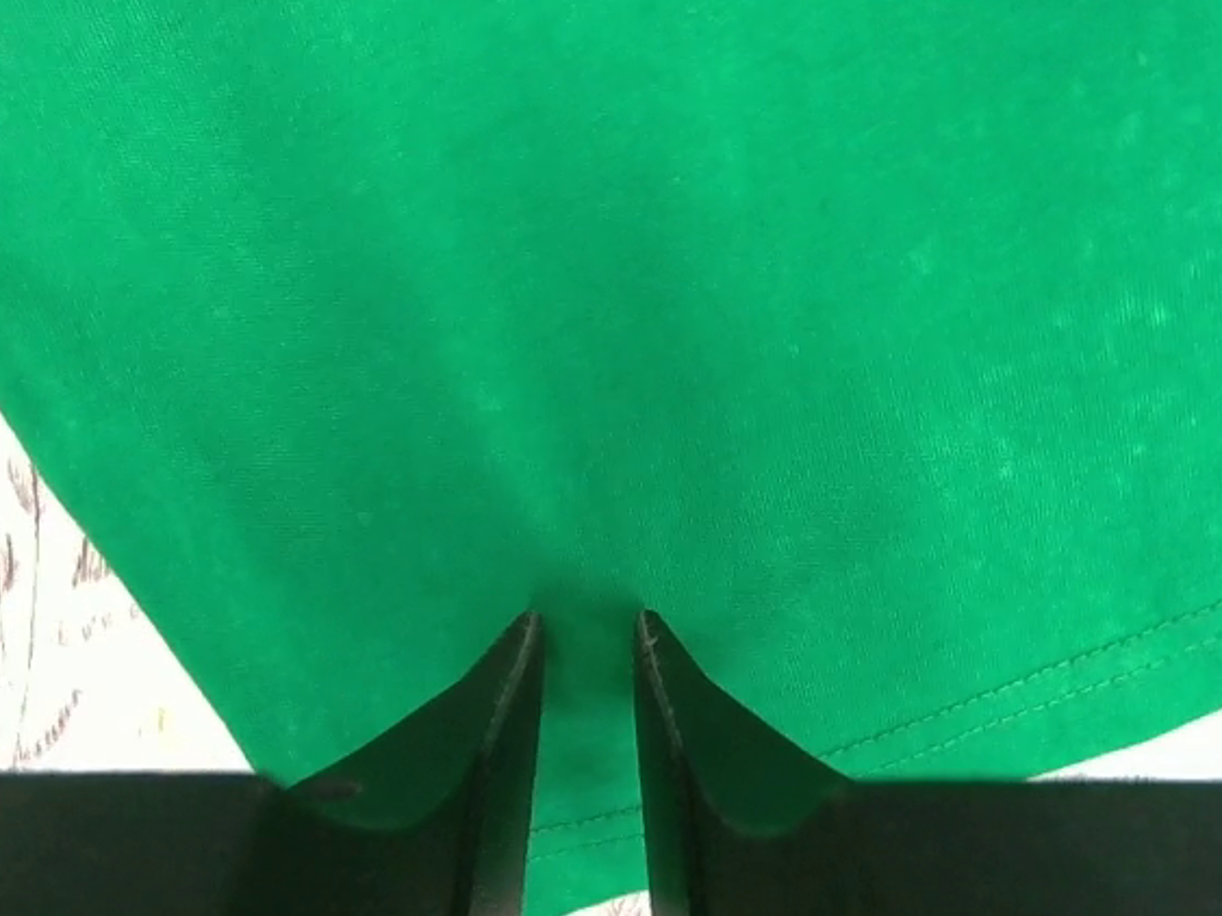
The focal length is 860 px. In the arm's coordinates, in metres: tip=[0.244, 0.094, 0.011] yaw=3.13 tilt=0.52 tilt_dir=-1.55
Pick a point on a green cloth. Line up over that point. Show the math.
Green cloth: at (832, 324)
Spot straight below the gripper: (585, 627)
Gap right in the picture ≈ 0.037 m
Gap up in the picture ≈ 0.051 m
Picture right, in the arm's axes = (cos(yaw), sin(yaw)) = (cos(3.13), sin(3.13)) = (-1.000, 0.012)
Picture up, in the arm's axes = (-sin(yaw), cos(yaw)) = (-0.012, -1.000)
Move = gap right × picture right + gap up × picture up = 0.037 × (-1.000, 0.012) + 0.051 × (-0.012, -1.000) = (-0.038, -0.051) m
New position = tip + move = (0.244, 0.094) + (-0.038, -0.051) = (0.206, 0.043) m
Length of the move = √((-0.038)² + (-0.051)²) = 0.064 m
Lined up before moving (within 0.02 m)? 0.064 ≥ 0.02, so no
